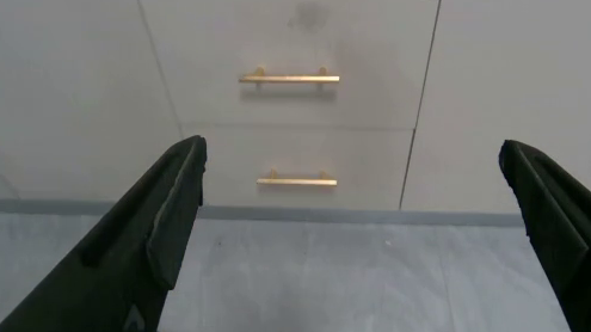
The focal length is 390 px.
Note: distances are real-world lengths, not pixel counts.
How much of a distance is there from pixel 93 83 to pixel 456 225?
0.79 meters

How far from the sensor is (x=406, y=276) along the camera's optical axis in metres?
0.82

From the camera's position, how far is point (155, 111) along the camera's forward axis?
71.5 cm

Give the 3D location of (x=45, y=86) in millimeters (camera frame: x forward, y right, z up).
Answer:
(695, -422, 135)

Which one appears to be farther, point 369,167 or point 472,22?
point 369,167

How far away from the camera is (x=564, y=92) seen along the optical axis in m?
0.61

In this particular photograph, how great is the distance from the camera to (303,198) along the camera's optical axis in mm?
881

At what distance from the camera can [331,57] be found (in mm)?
604

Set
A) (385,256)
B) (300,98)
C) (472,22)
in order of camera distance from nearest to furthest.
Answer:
(472,22) → (300,98) → (385,256)

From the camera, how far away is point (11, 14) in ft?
1.96

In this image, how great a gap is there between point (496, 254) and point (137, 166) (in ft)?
2.59

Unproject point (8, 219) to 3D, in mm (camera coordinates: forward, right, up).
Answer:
(992, -683, -127)

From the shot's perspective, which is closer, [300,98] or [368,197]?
[300,98]

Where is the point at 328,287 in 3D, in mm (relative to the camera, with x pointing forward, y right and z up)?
(820, 71, -253)

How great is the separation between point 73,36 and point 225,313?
0.56 metres

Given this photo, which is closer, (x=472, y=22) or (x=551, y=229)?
(x=551, y=229)

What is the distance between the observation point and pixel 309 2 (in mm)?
543

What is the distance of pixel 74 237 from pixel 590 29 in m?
1.09

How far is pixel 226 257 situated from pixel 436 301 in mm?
456

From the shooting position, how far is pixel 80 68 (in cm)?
65.9

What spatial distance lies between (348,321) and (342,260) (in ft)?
0.42

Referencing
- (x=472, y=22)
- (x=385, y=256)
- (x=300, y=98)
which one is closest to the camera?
(x=472, y=22)

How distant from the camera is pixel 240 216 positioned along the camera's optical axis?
93.9 cm
